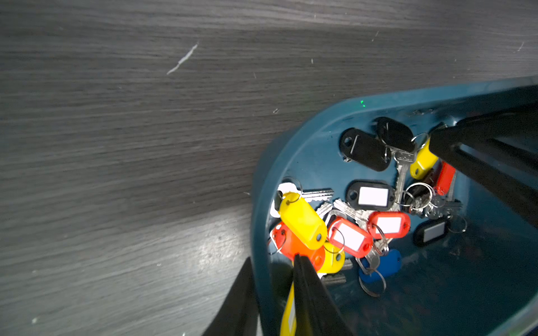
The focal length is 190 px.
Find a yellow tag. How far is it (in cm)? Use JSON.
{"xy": [301, 218], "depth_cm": 11.6}
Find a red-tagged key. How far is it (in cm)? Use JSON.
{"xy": [346, 235], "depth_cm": 13.5}
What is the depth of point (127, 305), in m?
0.12
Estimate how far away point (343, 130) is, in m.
0.13
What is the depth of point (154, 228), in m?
0.11
